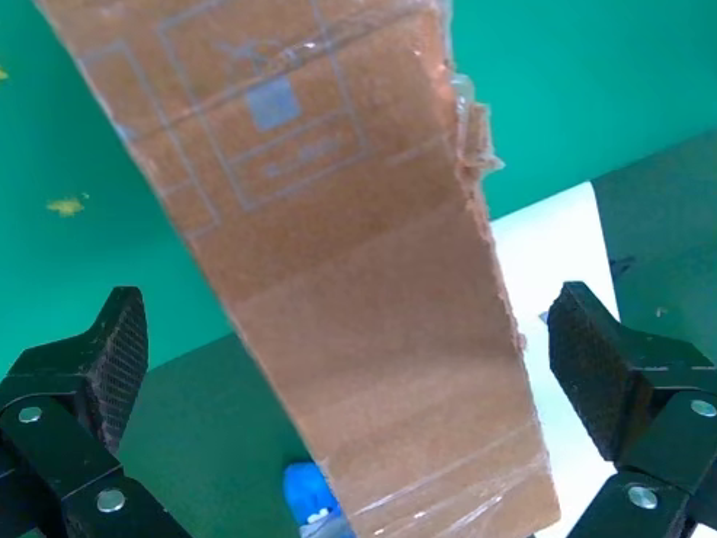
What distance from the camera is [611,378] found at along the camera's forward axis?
0.13 metres

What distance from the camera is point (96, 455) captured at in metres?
0.09

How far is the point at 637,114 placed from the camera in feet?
1.33

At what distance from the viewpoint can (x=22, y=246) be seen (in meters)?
0.31

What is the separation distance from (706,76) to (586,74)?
0.288ft

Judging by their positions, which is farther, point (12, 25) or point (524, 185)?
point (524, 185)

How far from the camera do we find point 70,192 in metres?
0.30

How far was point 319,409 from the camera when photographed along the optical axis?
124mm

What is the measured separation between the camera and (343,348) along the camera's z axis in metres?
0.12

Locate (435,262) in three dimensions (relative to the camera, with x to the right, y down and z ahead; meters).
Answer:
(0.013, -0.001, 0.115)

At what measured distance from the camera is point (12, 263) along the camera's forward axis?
31.0 cm

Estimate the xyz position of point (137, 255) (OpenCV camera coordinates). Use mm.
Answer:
(-119, -7, 331)

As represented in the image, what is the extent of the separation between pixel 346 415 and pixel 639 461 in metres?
0.05

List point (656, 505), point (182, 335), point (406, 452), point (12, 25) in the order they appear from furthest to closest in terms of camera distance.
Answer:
point (182, 335)
point (12, 25)
point (406, 452)
point (656, 505)

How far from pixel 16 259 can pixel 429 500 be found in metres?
0.26

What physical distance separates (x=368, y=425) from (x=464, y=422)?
0.071 feet

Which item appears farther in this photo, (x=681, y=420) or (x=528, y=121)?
(x=528, y=121)

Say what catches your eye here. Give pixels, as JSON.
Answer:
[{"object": "cardboard box", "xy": [329, 205]}]
